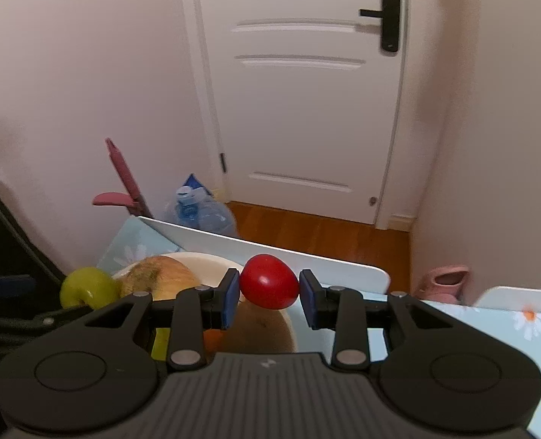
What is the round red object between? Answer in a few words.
The two gripper fingertips

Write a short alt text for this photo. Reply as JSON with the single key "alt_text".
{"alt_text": "A black gripper holds a round red object above a table, with a closed door in the background."}

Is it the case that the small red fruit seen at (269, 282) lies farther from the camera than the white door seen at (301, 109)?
No

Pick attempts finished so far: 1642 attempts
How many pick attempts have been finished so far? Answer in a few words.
1642 attempts

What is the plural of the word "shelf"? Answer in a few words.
Shelves

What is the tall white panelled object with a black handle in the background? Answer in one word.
Door

